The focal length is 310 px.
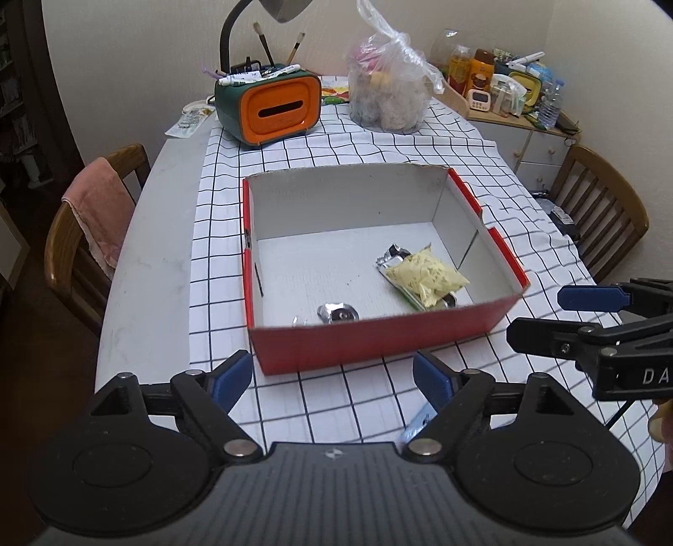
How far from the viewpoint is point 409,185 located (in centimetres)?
41.3

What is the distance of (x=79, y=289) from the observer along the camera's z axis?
47.1 cm

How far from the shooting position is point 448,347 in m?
0.35

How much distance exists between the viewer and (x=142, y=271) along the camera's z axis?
393 mm

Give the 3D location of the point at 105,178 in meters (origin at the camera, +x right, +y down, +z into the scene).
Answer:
(-0.497, -0.219, 0.529)

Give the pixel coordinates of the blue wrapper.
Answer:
(418, 422)

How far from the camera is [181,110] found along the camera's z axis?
834 millimetres

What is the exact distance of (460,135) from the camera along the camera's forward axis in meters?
0.70

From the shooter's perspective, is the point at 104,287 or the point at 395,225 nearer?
the point at 395,225

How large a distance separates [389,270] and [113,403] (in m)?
0.33

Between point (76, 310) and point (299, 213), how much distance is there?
0.44 m

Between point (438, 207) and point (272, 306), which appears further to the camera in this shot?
point (438, 207)

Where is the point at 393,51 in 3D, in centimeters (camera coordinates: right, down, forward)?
(12.1, -45.6, 50.0)

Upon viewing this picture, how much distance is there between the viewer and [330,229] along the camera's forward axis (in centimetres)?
44.8

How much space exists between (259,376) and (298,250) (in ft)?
0.60

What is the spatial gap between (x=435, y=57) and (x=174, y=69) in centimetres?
83.2

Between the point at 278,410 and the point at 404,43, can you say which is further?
the point at 404,43

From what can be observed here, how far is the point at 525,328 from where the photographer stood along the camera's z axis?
0.456 ft
